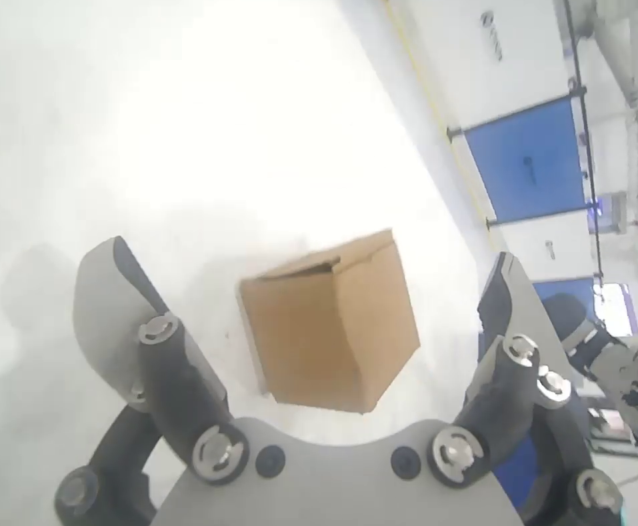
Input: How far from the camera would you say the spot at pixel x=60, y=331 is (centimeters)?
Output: 14.0 cm
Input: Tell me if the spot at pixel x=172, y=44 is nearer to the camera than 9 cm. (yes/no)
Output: no
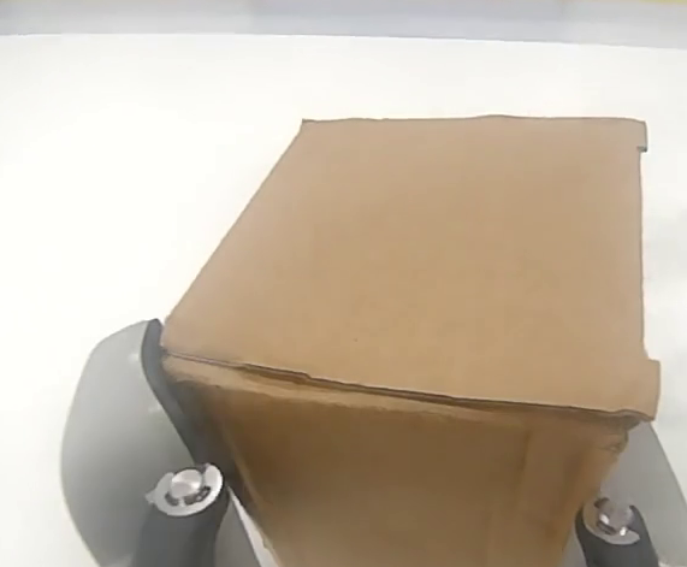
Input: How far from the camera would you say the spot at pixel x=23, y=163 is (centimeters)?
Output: 37.3 cm
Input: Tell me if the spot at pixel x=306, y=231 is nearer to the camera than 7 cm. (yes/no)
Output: no
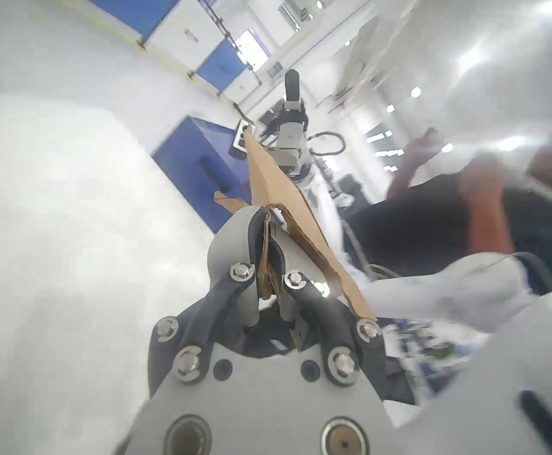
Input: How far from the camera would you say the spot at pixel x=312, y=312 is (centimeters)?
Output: 7.6 cm
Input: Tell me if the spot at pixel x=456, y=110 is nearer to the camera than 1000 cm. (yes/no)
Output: yes
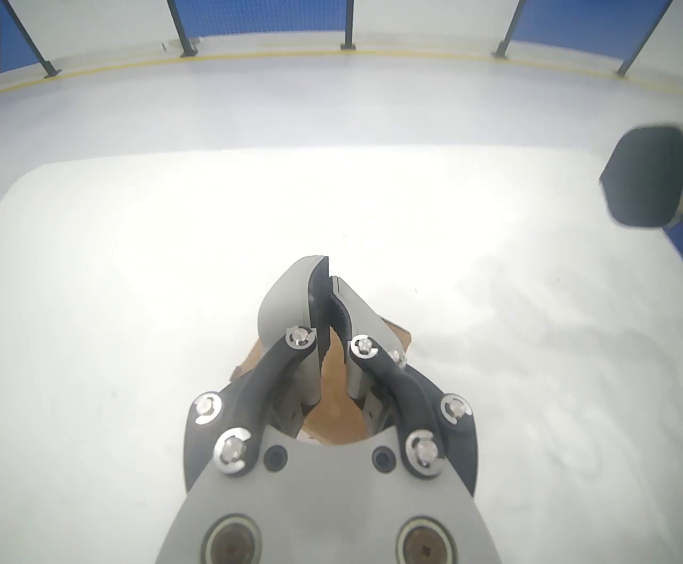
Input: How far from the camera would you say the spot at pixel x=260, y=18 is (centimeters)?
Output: 206.3 cm
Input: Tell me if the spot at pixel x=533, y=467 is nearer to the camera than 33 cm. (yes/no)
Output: yes
